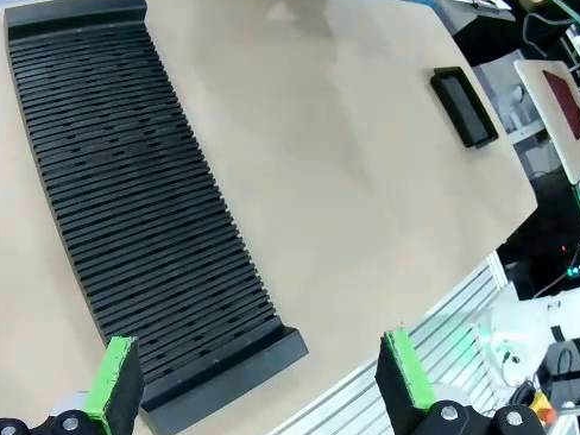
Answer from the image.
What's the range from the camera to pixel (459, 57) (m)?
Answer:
0.994 m
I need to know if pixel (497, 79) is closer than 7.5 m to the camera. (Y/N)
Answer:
Y
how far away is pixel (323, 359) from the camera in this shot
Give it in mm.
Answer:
491 mm
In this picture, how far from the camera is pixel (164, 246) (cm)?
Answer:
40.6 cm
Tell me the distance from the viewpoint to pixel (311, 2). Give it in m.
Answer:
0.717 m
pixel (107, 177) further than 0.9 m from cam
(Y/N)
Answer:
N
